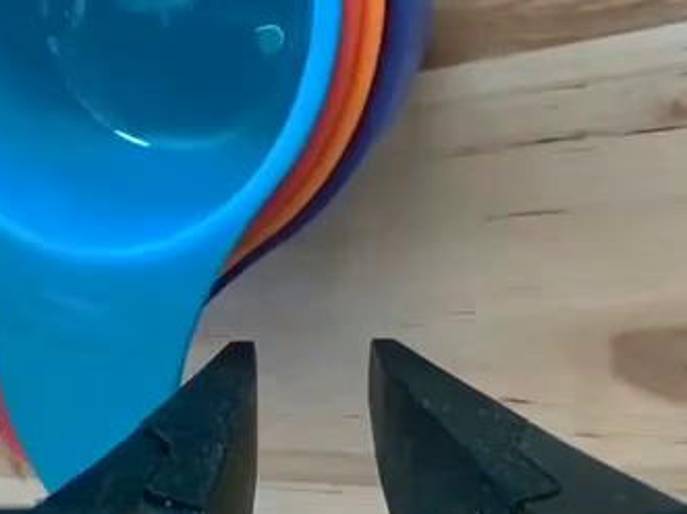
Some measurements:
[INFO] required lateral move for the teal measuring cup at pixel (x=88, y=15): Left.
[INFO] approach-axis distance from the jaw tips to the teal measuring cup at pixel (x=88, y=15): 1.7 inches.
